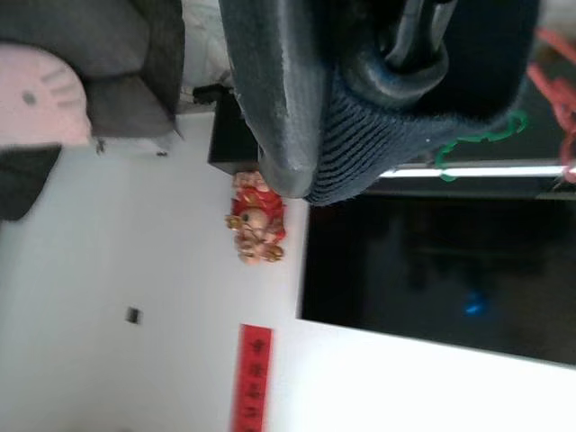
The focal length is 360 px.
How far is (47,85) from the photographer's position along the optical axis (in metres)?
0.957

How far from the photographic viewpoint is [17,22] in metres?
0.878

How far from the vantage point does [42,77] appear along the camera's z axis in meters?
0.948

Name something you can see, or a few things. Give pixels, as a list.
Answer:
- ribbed collar (360, 135)

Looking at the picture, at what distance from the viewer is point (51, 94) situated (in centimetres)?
97.0

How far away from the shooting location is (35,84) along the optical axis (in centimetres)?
94.8
